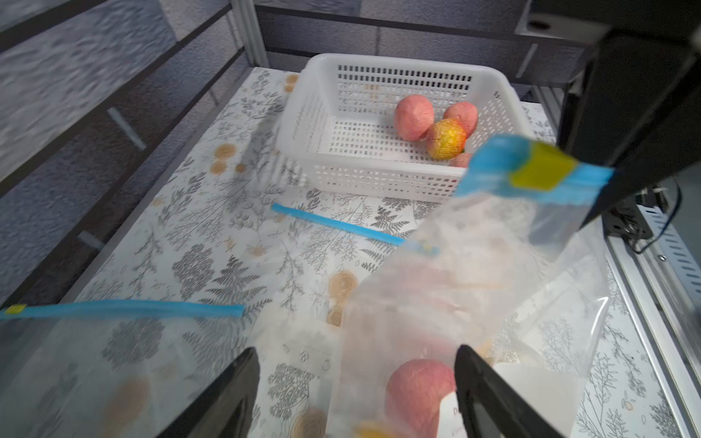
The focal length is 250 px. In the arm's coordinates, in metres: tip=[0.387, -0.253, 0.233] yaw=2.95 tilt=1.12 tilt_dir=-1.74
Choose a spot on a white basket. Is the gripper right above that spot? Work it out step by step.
White basket: at (337, 134)
Where the gripper would land: (361, 395)
Offset right in the picture ≈ -0.041 m
Offset up in the picture ≈ 0.406 m
Picture right, in the arm's axes = (cos(yaw), sin(yaw)) = (cos(2.95), sin(2.95)) = (-0.982, 0.190)
Picture up, in the arm's axes = (-sin(yaw), cos(yaw)) = (-0.190, -0.982)
Move = offset right × picture right + offset up × picture up = -0.041 × (-0.982, 0.190) + 0.406 × (-0.190, -0.982) = (-0.037, -0.406) m
Goal = tip + move = (0.387, -0.253) + (-0.037, -0.406) = (0.350, -0.659) m
Distance to move = √((-0.037)² + (-0.406)²) = 0.408 m
Lined up (within 0.02 m)? 0.408 ≥ 0.02, so no
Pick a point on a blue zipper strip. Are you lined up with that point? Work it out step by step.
Blue zipper strip: at (363, 231)
Where the gripper would land: (361, 395)
Offset right in the picture ≈ 0.007 m
Offset up in the picture ≈ 0.192 m
Picture right, in the arm's axes = (cos(yaw), sin(yaw)) = (cos(2.95), sin(2.95)) = (-0.982, 0.190)
Picture up, in the arm's axes = (-sin(yaw), cos(yaw)) = (-0.190, -0.982)
Move = offset right × picture right + offset up × picture up = 0.007 × (-0.982, 0.190) + 0.192 × (-0.190, -0.982) = (-0.043, -0.187) m
Goal = tip + move = (0.387, -0.253) + (-0.043, -0.187) = (0.344, -0.440) m
Distance to move = √((-0.043)² + (-0.187)²) = 0.192 m
Lined up (within 0.02 m)? 0.192 ≥ 0.02, so no
